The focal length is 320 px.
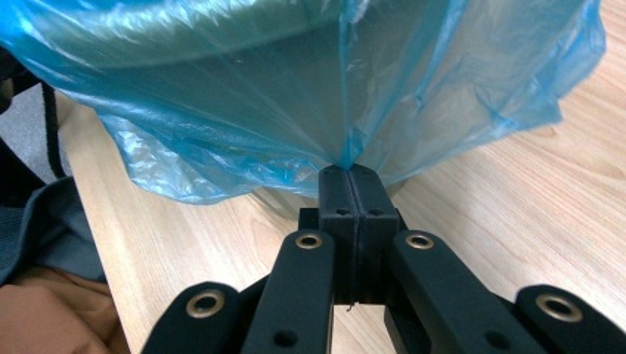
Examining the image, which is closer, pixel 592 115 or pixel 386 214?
pixel 386 214

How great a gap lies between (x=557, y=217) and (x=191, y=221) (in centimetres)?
27.5

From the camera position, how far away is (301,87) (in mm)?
92

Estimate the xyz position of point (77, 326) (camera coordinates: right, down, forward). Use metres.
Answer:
(-0.177, 0.113, 0.240)

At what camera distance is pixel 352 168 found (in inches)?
4.54

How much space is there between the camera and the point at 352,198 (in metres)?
0.089

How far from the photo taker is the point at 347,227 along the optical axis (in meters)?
0.079

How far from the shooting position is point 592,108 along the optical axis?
246mm

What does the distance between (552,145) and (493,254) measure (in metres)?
0.100

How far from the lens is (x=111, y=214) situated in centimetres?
29.2

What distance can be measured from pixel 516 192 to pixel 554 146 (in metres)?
0.050

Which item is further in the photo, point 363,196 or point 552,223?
point 552,223

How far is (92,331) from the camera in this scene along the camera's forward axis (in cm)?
24.1

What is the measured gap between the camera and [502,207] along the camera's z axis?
0.227m

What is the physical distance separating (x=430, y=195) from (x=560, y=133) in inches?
4.34

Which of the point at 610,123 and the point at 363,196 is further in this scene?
the point at 610,123

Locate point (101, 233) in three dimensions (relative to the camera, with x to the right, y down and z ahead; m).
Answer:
(-0.189, 0.051, 0.285)

